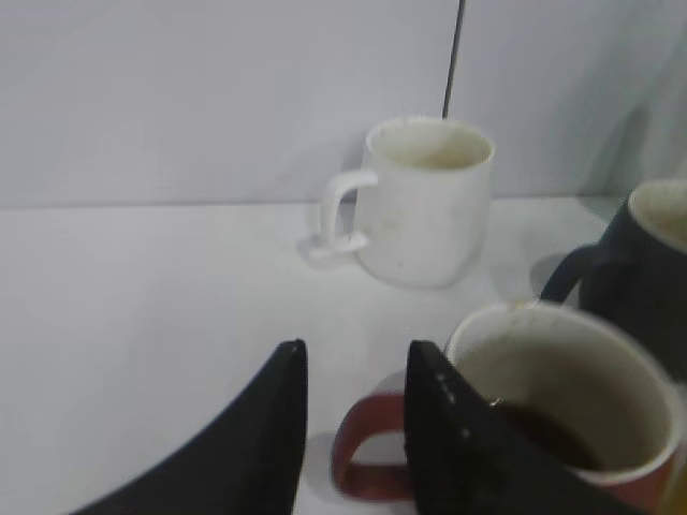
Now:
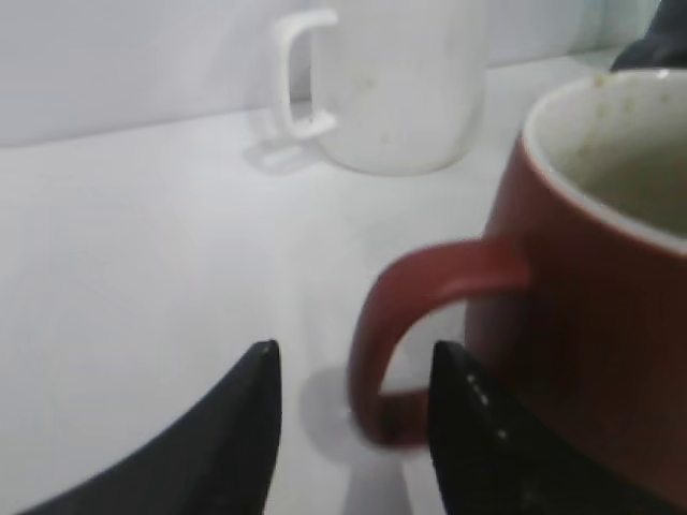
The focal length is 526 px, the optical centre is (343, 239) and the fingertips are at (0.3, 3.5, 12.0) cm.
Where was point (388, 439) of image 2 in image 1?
[353, 492]
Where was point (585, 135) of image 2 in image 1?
[503, 333]
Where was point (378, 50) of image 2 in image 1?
[402, 208]
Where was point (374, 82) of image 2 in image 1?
[397, 225]
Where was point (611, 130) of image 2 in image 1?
[521, 333]
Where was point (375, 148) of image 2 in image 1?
[393, 267]
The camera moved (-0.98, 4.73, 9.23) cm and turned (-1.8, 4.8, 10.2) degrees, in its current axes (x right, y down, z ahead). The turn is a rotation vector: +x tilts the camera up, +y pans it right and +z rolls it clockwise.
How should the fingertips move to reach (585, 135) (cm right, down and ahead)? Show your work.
In image 1: (503, 333)
Lens distortion: small
With the camera's turn undone = (503, 333) rotated by (1.8, -4.8, -10.2) degrees = (468, 289)
Parallax in y = 289 − 135 = 154 px
Pixels from centre = 289 − 239 = 50 px
Depth = (focal length × move down − pixels from centre × move ahead) ÷ parallax = (526 × 4.73 − 50 × 9.23) ÷ 154 = (2487.98 − 461.5) ÷ 154 = 2026.48 ÷ 154 = 13.2 cm
Right of the camera = (x − centre x) × depth ÷ focal length = (585 − 343) × 13.2 ÷ 526 = 6.1 cm
Down from the camera = (y − centre y) × depth ÷ focal length = (135 − 239) × 13.2 ÷ 526 = -2.6 cm
Offset = (right, down, depth) − fingertips = (6.1, -2.6, 13.2) − (0.3, 3.5, 12.0) = (5.8, -6.1, 1.2) cm
Between the fingers? no
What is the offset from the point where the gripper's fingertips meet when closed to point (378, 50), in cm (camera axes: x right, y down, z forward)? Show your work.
In image 1: (402, 208)
Lens distortion: small
With the camera's turn undone = (402, 208) rotated by (1.8, -4.8, -10.2) degrees = (350, 186)
Parallax in y = 186 − 50 = 136 px
Pixels from centre = 186 − 239 = -53 px
Depth = (focal length × move down − pixels from centre × move ahead) ÷ parallax = (526 × 4.73 − (-53) × 9.23) ÷ 136 = (2487.98 − (-489.19)) ÷ 136 = 2977.17 ÷ 136 = 21.9 cm
Right of the camera = (x − centre x) × depth ÷ focal length = (378 − 343) × 21.9 ÷ 526 = 1.5 cm
Down from the camera = (y − centre y) × depth ÷ focal length = (50 − 239) × 21.9 ÷ 526 = -7.9 cm
Offset = (right, down, depth) − fingertips = (1.5, -7.9, 21.9) − (0.3, 3.5, 12.0) = (1.2, -11.4, 9.9) cm
Between the fingers? no
